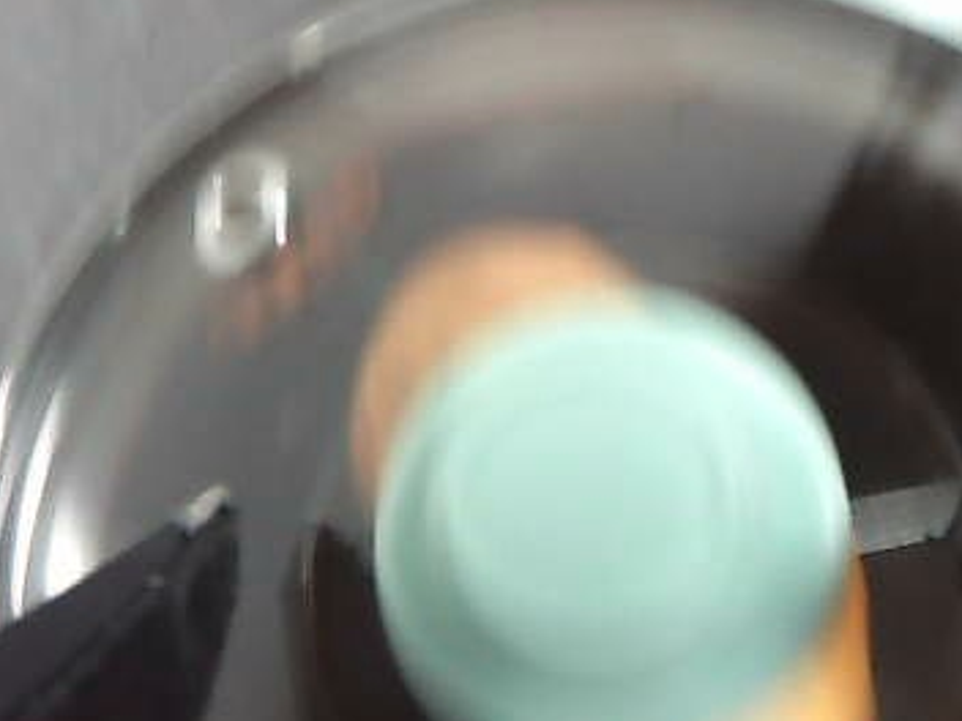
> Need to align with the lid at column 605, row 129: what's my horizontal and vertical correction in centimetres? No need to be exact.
0 cm left; 2 cm up.
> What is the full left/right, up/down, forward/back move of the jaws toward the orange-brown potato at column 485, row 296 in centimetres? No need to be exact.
2 cm left; 0 cm up; 5 cm forward.
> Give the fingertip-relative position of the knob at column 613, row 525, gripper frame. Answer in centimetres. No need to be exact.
0 cm right; 1 cm up; 1 cm back.
